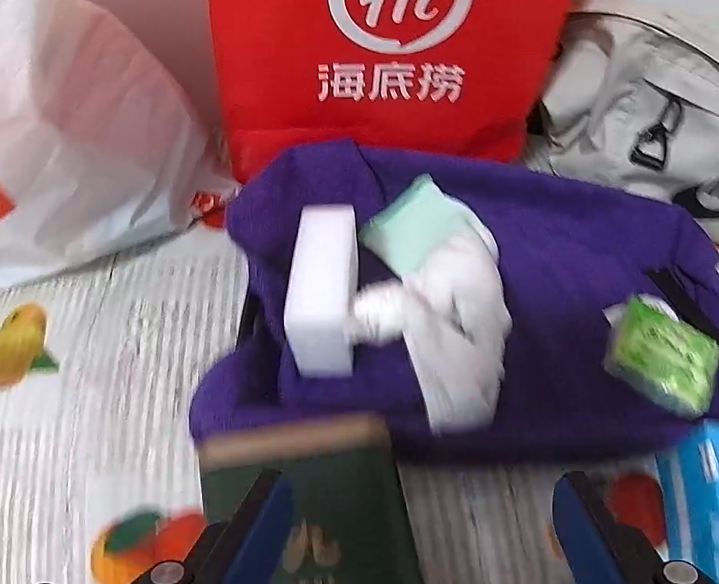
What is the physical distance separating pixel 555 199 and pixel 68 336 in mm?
362

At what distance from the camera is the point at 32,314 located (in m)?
0.280

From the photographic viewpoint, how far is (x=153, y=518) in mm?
210

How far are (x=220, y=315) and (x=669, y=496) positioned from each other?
29.2 cm

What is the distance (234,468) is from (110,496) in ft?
0.348

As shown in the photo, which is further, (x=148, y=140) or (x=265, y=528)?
(x=148, y=140)

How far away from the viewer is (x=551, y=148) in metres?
0.391

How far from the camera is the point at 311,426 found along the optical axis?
0.598 feet

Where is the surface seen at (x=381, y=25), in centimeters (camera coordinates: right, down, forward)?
(0.8, -16.6, 26.3)

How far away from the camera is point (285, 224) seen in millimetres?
297

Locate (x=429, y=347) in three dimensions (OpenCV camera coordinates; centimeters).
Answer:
(3.2, 2.6, 21.9)

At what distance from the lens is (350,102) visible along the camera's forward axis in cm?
30.8

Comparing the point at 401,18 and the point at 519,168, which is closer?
the point at 401,18

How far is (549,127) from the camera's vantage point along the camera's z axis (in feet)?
1.201

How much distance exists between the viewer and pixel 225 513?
16.0cm

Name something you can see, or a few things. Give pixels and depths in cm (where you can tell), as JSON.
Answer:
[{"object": "mint sponge", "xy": [412, 221], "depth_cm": 31.2}, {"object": "purple cloth", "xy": [547, 283], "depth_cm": 31.0}, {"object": "white plastic bag", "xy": [5, 128]}, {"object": "white sponge block", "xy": [319, 291], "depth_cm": 23.0}, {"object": "green tissue pack", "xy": [663, 356], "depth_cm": 24.7}]

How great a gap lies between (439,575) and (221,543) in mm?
162

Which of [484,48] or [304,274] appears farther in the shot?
[484,48]
